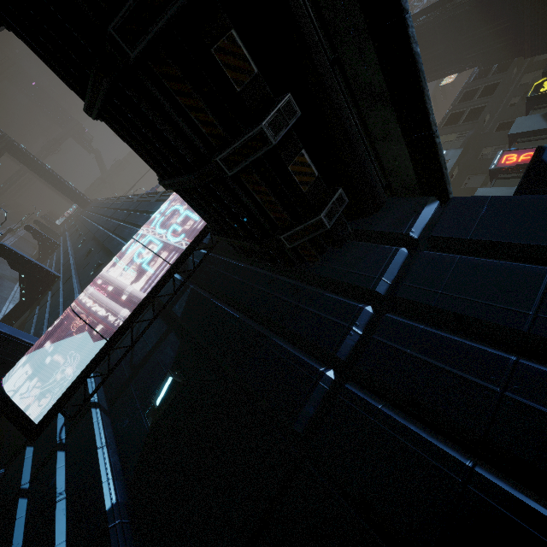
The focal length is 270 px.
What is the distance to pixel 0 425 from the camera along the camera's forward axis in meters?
8.14

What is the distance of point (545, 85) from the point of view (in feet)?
54.1

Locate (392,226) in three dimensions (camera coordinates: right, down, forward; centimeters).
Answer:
(170, -68, 390)

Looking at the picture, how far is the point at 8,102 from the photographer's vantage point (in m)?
79.2

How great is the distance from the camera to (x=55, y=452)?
17.9 feet

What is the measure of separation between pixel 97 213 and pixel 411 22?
35.2 metres

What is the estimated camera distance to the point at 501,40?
21.2 m

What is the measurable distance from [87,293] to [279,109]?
12990 millimetres

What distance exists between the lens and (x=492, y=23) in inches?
817

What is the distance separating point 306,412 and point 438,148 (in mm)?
3540

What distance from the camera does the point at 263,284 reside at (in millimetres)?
4836

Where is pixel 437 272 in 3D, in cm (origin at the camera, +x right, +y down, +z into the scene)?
(185, -1, 310)

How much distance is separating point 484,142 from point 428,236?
80.4 ft

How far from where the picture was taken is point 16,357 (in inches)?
325

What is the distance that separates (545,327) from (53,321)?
1548 centimetres

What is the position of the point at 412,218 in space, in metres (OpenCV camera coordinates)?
(1.92, -0.76, 3.78)

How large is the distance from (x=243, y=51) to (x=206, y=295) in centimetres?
423

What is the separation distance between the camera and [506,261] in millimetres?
2773

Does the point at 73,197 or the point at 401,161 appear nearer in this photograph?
the point at 401,161

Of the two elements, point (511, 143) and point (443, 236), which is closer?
point (443, 236)

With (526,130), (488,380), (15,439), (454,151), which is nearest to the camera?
(488,380)

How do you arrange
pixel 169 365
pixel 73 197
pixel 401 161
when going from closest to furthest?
pixel 401 161 < pixel 169 365 < pixel 73 197

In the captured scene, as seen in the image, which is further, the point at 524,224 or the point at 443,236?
the point at 443,236
